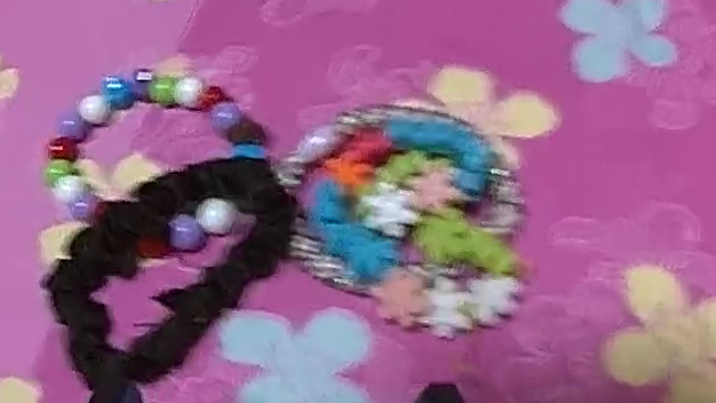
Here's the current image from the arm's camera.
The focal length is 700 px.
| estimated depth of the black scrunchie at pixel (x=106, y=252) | 18.4 centimeters |
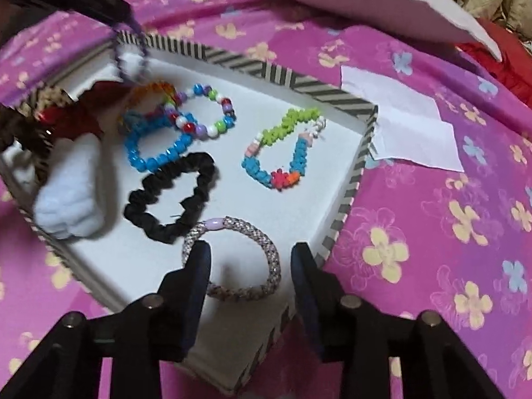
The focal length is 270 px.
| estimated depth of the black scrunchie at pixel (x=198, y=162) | 19.3 centimeters |
